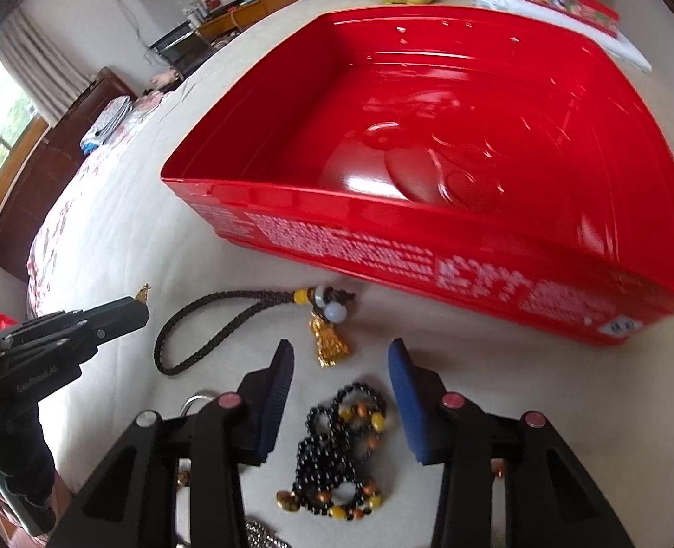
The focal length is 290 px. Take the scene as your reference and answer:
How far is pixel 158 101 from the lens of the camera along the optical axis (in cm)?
147.0

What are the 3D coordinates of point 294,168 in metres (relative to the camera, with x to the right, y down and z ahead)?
(-0.030, -0.073, 0.187)

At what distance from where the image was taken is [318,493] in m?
0.096

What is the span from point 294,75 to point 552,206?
0.659ft

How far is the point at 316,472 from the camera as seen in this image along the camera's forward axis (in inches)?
3.92

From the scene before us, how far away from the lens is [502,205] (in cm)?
13.2

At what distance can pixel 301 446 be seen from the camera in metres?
0.109

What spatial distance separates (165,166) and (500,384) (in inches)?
7.52

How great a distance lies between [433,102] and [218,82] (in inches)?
12.90

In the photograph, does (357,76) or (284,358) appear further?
(357,76)

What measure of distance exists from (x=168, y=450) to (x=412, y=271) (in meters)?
0.103

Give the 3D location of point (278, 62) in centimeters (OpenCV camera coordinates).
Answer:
(-4.4, -15.5, 16.4)

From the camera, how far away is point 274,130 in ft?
0.600

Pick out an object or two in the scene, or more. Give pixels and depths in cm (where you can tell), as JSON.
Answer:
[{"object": "black beaded bracelet", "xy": [340, 457]}, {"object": "ring", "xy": [195, 398]}, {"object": "red tin", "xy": [387, 248], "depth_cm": 9.9}]

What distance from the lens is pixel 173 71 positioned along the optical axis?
1.670 m

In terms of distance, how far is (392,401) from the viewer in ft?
0.365

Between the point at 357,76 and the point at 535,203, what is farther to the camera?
the point at 357,76

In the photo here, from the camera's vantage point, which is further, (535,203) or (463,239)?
(535,203)
